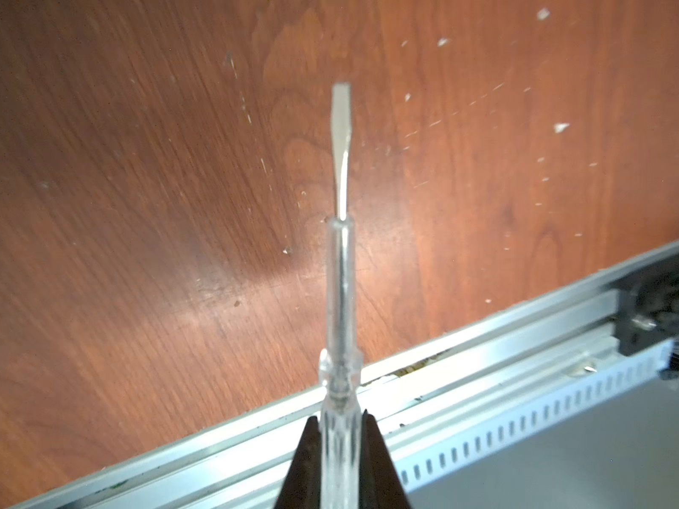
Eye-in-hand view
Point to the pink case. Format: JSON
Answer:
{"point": null}
Camera distance of the surface at x=445, y=61? (Unit: centimeters) Format: JSON
Answer:
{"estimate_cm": 14}
Distance of the brown wooden table @ x=116, y=175 from the lens? (Unit: centimeters) Format: JSON
Answer:
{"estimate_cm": 13}
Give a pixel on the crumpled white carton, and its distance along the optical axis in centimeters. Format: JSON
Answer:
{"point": null, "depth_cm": null}
How far off is the surface at x=500, y=381 from whoever took this picture? (Unit: centimeters) Format: JSON
Answer:
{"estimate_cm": 22}
